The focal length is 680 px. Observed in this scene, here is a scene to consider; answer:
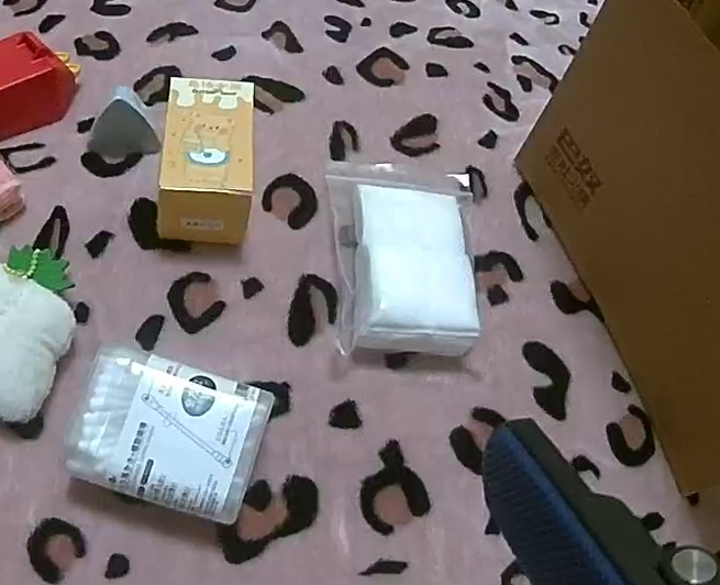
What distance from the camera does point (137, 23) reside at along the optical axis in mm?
425

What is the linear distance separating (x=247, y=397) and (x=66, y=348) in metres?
0.09

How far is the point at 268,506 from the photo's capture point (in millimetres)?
291

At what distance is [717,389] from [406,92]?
0.26 m

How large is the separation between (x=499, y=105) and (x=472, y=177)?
7.0cm

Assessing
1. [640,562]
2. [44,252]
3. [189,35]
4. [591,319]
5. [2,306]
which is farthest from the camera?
[189,35]

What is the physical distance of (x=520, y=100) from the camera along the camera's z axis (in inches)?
17.46

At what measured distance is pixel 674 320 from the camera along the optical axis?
0.32 meters

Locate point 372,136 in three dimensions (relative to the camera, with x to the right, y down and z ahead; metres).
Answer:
(0.009, -0.093, 0.402)

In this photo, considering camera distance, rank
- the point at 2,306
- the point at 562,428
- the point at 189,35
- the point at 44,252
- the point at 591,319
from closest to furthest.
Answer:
the point at 2,306 < the point at 44,252 < the point at 562,428 < the point at 591,319 < the point at 189,35

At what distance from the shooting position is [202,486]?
0.26 meters

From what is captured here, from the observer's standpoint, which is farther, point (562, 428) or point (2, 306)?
point (562, 428)

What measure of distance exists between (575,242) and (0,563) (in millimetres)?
340

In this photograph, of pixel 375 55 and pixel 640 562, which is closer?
pixel 640 562

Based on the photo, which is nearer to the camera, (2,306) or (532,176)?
(2,306)

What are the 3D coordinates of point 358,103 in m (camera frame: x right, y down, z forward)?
(0.001, -0.117, 0.414)

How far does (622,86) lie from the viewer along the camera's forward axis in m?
0.31

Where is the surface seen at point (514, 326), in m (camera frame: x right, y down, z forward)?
(0.085, 0.019, 0.361)

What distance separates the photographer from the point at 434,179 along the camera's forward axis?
394 millimetres

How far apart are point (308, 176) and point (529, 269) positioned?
13.7 cm

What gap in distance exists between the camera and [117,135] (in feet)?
1.16

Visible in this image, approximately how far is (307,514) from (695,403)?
20.3cm

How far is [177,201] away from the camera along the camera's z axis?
311 millimetres
